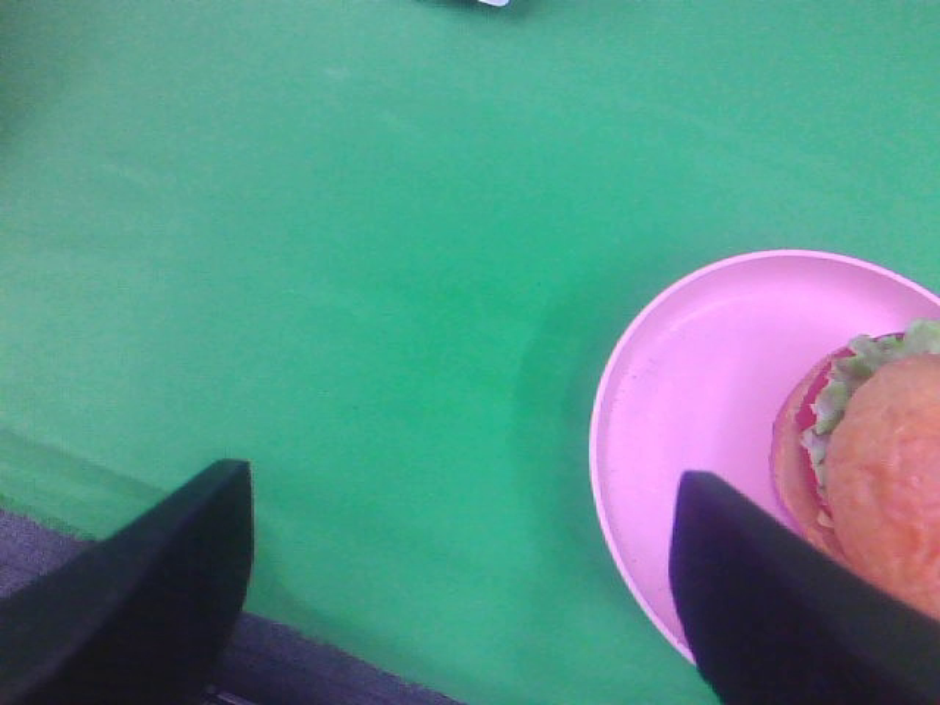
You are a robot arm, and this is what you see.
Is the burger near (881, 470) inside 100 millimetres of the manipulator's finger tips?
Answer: No
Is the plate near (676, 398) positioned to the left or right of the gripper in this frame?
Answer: Right
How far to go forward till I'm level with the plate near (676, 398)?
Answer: 8.4 inches
